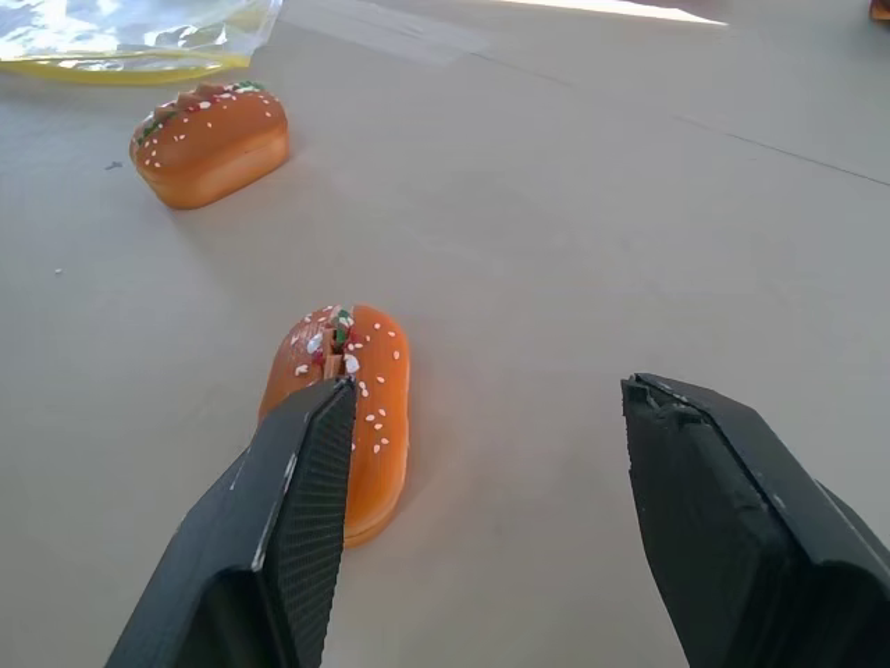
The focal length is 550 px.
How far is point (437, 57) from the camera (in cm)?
37.8
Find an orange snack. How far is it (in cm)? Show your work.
Position in the image: (205, 145)
Opposite edges: (141, 176), (280, 104)
Size in the image = √((280 - 141)² + (176 - 104)²) = 157 px
Physical size ≈ 7.5 cm
Distance = focal length · physical size / size in the image = 550 · 7.5 / 157 = 26.3 cm
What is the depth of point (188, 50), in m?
0.378
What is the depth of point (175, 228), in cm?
26.5
